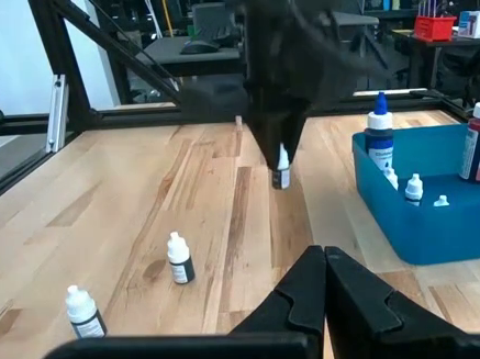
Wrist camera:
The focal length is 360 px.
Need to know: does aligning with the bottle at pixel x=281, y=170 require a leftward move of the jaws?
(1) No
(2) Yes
2
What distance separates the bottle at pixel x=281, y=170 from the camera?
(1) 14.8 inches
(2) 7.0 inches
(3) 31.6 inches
1
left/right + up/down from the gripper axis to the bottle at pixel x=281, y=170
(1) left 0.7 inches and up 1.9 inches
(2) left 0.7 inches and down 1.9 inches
2
